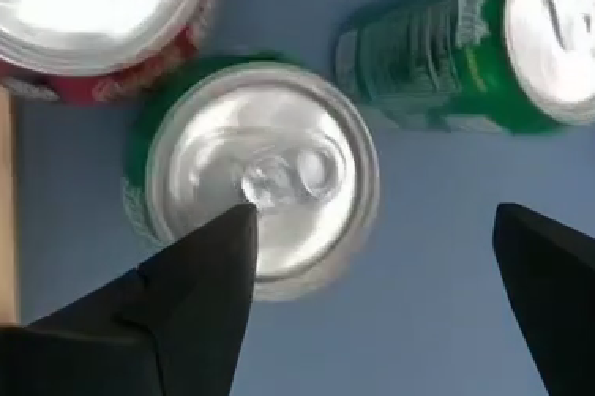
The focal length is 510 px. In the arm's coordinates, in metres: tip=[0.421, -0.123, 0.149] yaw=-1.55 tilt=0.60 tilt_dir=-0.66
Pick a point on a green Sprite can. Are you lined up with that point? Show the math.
Green Sprite can: at (250, 134)
Where the gripper would land, going straight down: (347, 223)
Error right in the picture ≈ -0.025 m
Error up in the picture ≈ 0.021 m
Picture right, in the arm's axes = (cos(yaw), sin(yaw)) = (cos(-1.55), sin(-1.55)) = (0.021, -1.000)
Picture up, in the arm's axes = (-sin(yaw), cos(yaw)) = (1.000, 0.021)
Move = error right × picture right + error up × picture up = -0.025 × (0.021, -1.000) + 0.021 × (1.000, 0.021) = (0.020, 0.025) m
Target = tip + move = (0.421, -0.123) + (0.020, 0.025) = (0.441, -0.098) m
Length of the move = √(0.020² + 0.025²) = 0.032 m
Lined up (within 0.02 m)? 0.032 ≥ 0.02, so no
